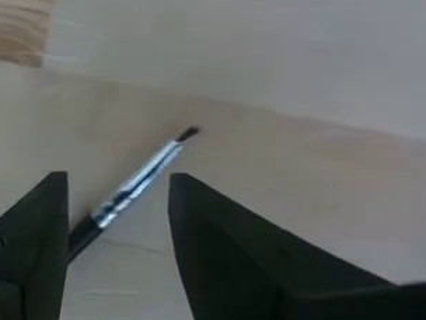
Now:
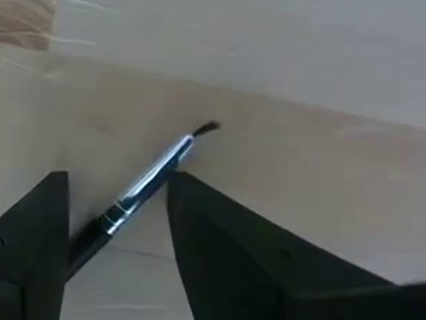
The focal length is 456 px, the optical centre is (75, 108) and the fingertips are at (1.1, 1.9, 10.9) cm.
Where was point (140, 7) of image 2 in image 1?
[123, 27]
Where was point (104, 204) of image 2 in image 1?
[97, 200]
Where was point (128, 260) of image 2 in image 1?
[119, 252]
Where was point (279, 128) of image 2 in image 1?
[254, 133]
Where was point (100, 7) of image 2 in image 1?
[88, 27]
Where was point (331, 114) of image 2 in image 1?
[307, 121]
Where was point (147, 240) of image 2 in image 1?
[137, 233]
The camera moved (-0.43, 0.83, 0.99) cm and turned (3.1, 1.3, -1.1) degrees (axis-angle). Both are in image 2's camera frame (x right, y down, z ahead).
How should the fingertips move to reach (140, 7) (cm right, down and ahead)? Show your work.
Match in image 1: (123, 27)
Lens distortion: small
Without the rotation = (123, 27) rotated by (-3.1, -1.3, 1.1) degrees = (114, 53)
Disparity in y = 53 - 7 = 46 px
Pixels from centre = 53 - 108 = -55 px
Depth = (focal length * move down - pixels from centre * move ahead) / disparity = (456 * 0.83 - (-55) * 0.99) / 46 = (378.48 - (-54.45)) / 46 = 432.93 / 46 = 9.4 cm
Right of the camera = (x - centre x) * depth / focal length = (140 - 75) * 9.4 / 456 = 1.3 cm
Down from the camera = (y - centre y) * depth / focal length = (7 - 108) * 9.4 / 456 = -2.1 cm
Offset = (right, down, depth) - fingertips = (1.3, -2.1, 9.4) - (1.1, 1.9, 10.9) = (0.2, -4.0, -1.5) cm
If I closed now, would that point be between the fingertips? no
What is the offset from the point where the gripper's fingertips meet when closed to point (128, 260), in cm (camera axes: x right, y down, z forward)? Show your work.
Match in image 1: (119, 252)
Lens distortion: small
Without the rotation = (119, 252) rotated by (-3.1, -1.3, 1.1) degrees = (106, 280)
Disparity in x = 106 - 128 = -22 px
Pixels from centre = 106 - 75 = 31 px
Depth = (focal length * move right - pixels from centre * move ahead) / disparity = (456 * (-0.43) - 31 * 0.99) / (-22) = (-196.08 - 30.69) / (-22) = -226.77 / (-22) = 10.3 cm
Right of the camera = (x - centre x) * depth / focal length = (128 - 75) * 10.3 / 456 = 1.2 cm
Down from the camera = (y - centre y) * depth / focal length = (260 - 108) * 10.3 / 456 = 3.4 cm
Offset = (right, down, depth) - fingertips = (1.2, 3.4, 10.3) - (1.1, 1.9, 10.9) = (0.1, 1.5, -0.6) cm
If I closed now, would that point be between the fingertips? maybe
